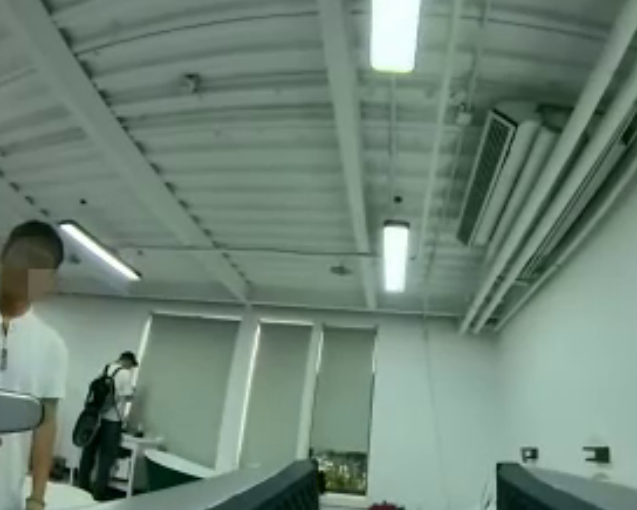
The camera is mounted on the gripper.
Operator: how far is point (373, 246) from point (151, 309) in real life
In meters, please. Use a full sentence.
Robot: The vector from point (151, 309) to point (373, 246) has a length of 3.56 metres.
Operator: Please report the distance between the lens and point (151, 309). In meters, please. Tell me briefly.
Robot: In camera coordinates, point (151, 309) has a depth of 5.07 metres.
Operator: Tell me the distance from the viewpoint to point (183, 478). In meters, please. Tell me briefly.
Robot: Looking through the camera, point (183, 478) is about 3.23 metres away.
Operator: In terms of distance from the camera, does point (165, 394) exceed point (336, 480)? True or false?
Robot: True.
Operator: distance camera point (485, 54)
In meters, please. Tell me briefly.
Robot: Point (485, 54) sits 1.55 metres from the camera.
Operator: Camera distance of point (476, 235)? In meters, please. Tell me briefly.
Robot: The camera depth at point (476, 235) is 2.45 metres.
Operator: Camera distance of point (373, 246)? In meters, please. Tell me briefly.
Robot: In camera coordinates, point (373, 246) has a depth of 3.25 metres.
